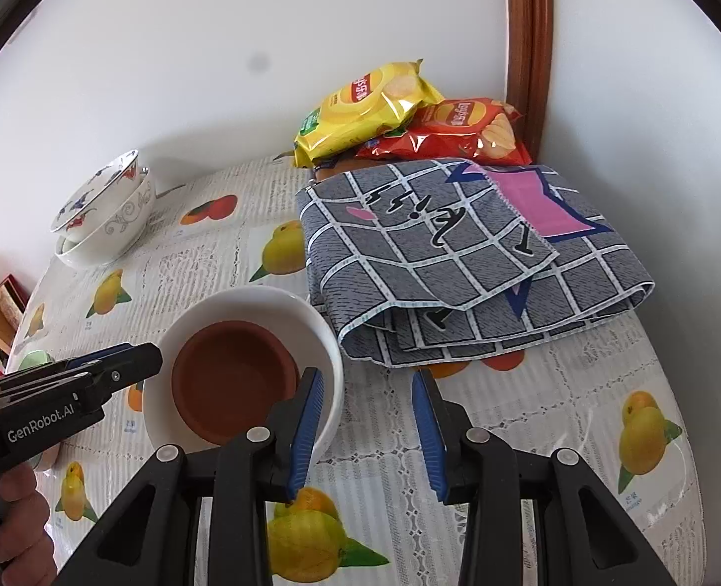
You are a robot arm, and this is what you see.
shallower of the folded grey checked cloth at (461, 259) and point (286, 343): Point (286, 343)
closer one (point (500, 370), the brown bowl at (232, 383)): The brown bowl at (232, 383)
larger camera distance point (289, 528) or point (349, 68): Point (349, 68)
the folded grey checked cloth at (461, 259) to point (500, 370) straight line: 3.3 in
front-most of point (216, 66), point (527, 478): Point (527, 478)
point (246, 308) camera distance: 7.2 in
true distance point (349, 68) to the brown bowl at (232, 383): 17.3 in
3D dist point (527, 478) to point (286, 343): 5.9 in
